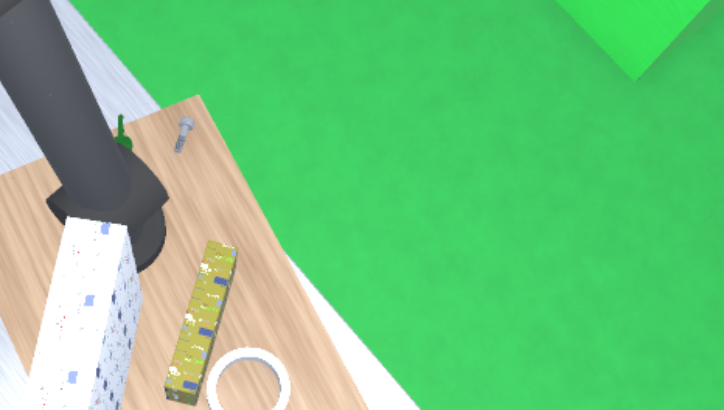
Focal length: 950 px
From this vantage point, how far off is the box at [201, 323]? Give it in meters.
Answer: 1.06 m
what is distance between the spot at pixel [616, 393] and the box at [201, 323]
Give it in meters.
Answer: 1.27 m
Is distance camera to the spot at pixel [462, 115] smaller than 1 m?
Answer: no
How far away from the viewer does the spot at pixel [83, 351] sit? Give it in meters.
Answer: 0.86 m
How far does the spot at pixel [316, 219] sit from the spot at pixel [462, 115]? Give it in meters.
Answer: 0.44 m
